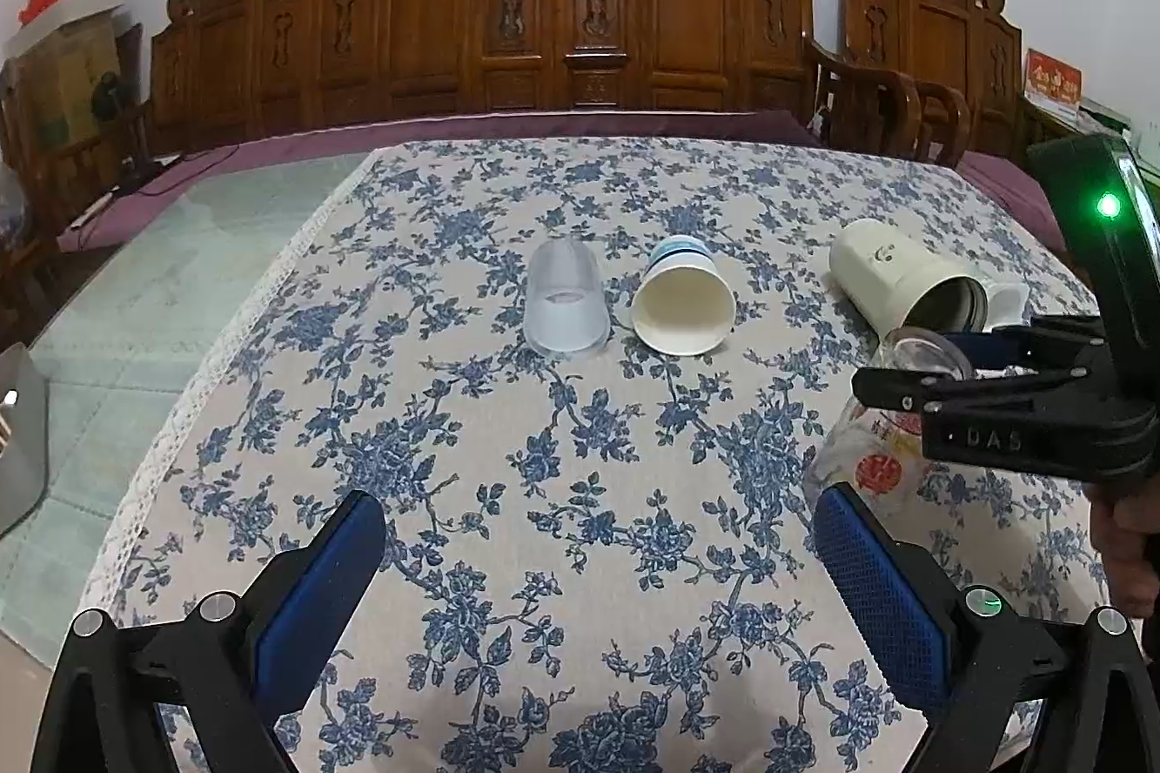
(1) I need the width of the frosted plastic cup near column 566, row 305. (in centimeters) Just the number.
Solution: 5.5
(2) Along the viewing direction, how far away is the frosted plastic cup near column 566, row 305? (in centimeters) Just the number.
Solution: 36.3
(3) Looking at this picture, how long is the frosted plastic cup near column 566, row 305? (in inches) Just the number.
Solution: 3.5
